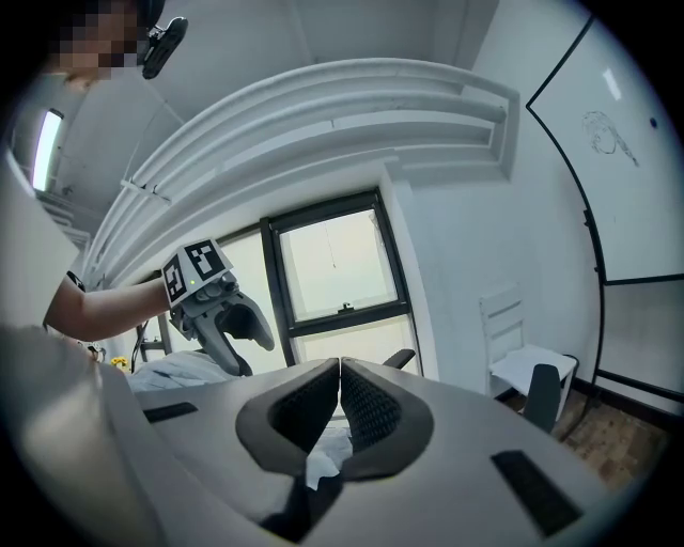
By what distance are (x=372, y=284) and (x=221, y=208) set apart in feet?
4.06

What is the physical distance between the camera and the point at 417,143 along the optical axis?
3.004ft

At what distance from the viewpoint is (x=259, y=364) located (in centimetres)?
115.9

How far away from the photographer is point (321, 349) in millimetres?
1142

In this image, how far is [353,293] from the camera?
1154mm

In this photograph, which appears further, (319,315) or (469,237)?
(319,315)

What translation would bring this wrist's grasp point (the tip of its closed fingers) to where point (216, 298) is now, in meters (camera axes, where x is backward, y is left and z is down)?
(-0.095, 0.177, -0.018)

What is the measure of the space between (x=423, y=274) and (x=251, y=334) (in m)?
0.80

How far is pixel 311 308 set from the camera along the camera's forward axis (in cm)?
117.5

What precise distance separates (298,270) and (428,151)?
51.22 inches

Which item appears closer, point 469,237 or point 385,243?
point 469,237

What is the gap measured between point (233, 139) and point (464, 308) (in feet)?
5.29

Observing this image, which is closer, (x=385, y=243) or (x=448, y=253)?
(x=448, y=253)

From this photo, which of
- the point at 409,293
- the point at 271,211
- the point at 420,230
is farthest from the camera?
the point at 271,211

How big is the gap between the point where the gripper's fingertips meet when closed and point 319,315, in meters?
1.09

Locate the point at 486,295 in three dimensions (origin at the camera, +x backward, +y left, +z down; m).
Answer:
(-0.774, -0.865, 0.124)

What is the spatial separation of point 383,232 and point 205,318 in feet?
3.68

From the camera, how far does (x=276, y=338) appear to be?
1163mm

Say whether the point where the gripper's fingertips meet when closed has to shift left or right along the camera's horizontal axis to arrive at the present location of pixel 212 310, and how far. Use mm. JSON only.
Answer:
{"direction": "left", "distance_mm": 176}

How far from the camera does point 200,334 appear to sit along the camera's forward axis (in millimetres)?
168

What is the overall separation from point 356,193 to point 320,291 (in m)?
0.79

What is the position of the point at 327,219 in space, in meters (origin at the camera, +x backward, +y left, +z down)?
(-1.205, 0.112, -0.425)

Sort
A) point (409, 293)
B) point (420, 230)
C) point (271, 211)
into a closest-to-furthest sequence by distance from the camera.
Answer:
point (420, 230) < point (409, 293) < point (271, 211)

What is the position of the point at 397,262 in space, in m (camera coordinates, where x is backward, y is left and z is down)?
(-1.078, -0.378, -0.086)

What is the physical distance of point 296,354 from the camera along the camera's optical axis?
1104 mm

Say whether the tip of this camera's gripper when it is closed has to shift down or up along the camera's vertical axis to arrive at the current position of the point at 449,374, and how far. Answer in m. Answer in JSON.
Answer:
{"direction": "down", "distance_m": 0.518}

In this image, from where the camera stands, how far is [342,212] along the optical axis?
1174 millimetres
